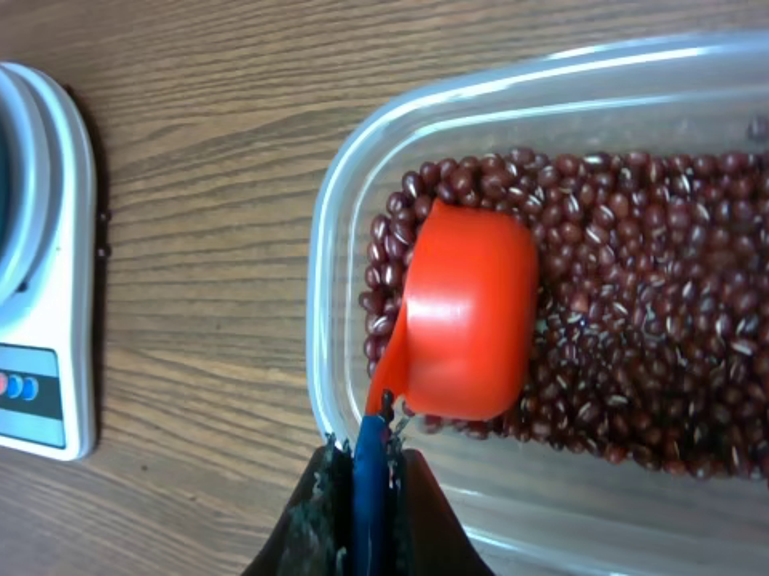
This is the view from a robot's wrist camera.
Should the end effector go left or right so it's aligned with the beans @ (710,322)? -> Right.
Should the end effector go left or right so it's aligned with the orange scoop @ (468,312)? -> Right.
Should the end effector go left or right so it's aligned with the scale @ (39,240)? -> Left.
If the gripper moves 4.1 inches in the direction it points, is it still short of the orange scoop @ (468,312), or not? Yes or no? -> No.
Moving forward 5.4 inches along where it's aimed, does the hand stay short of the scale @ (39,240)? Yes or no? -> Yes.
